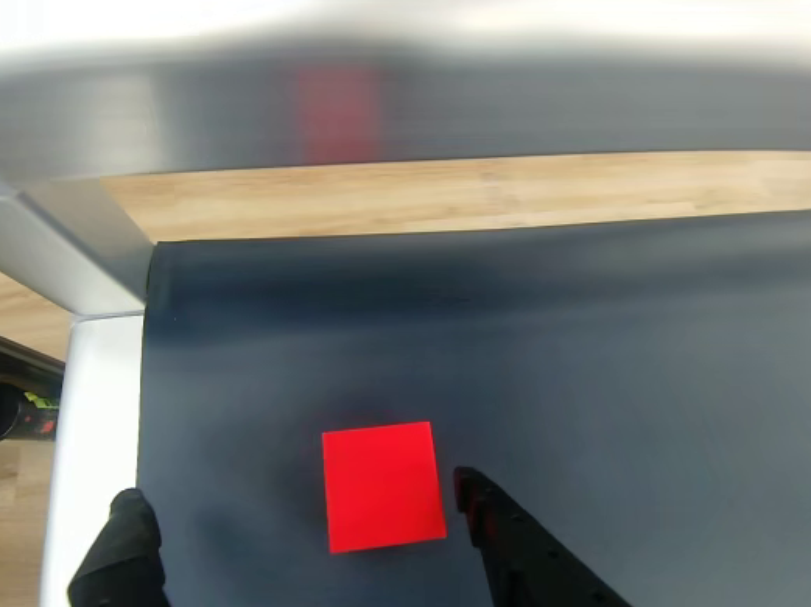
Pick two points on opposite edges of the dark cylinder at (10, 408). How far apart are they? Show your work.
Physical size ≈ 9.7 cm
Edges: (10, 385), (10, 438)
Size in pixels = 438 − 385 = 53 px
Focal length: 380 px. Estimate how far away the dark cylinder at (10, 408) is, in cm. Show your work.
Depth = focal length × physical size / size in pixels = 380 × 9.7 / 53 = 69.5 cm
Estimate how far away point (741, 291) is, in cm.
16.2
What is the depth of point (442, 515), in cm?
9.9
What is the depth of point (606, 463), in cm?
13.7
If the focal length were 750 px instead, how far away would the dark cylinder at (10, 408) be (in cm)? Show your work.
Depth = focal length × physical size / size in pixels = 750 × 9.7 / 53 = 137.3 cm
